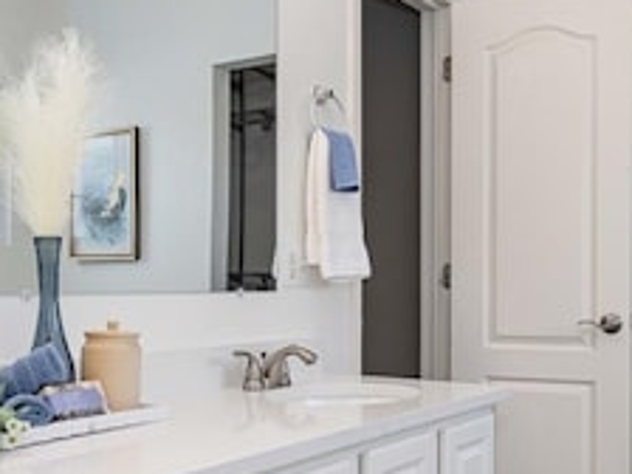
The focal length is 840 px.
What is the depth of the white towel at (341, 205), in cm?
217.8
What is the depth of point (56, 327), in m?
1.38
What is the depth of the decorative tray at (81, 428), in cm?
129.5
